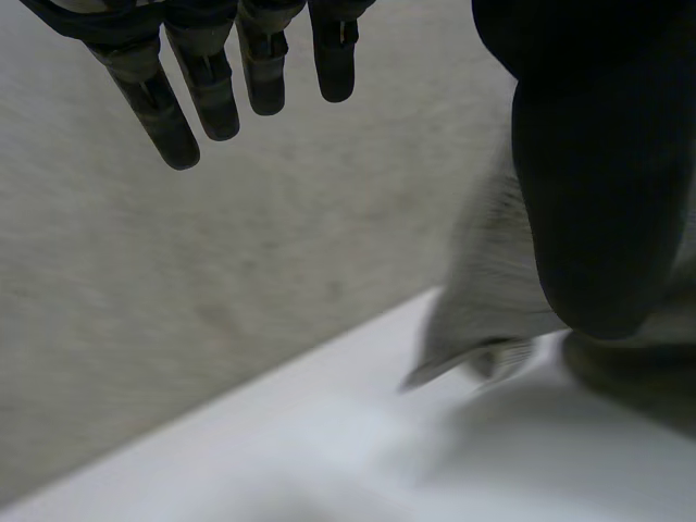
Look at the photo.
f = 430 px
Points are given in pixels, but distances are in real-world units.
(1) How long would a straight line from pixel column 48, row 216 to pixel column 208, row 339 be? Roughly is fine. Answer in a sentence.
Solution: Between pixel column 48, row 216 and pixel column 208, row 339, the distance is 23 cm.
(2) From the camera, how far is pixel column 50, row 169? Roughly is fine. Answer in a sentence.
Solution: In this image, the depth of pixel column 50, row 169 is roughly 48 cm.
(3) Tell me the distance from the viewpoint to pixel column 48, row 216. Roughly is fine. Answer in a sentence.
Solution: The scene depth at pixel column 48, row 216 is 48 cm.
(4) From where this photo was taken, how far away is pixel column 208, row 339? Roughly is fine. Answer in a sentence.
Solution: From the lens, pixel column 208, row 339 is about 56 cm away.
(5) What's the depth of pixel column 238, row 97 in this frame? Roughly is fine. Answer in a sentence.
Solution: From where the picture was taken, pixel column 238, row 97 is about 60 cm away.
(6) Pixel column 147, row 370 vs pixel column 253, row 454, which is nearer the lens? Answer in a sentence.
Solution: Comparing pixel column 147, row 370 and pixel column 253, row 454, the smaller distance from the camera belongs to pixel column 253, row 454.
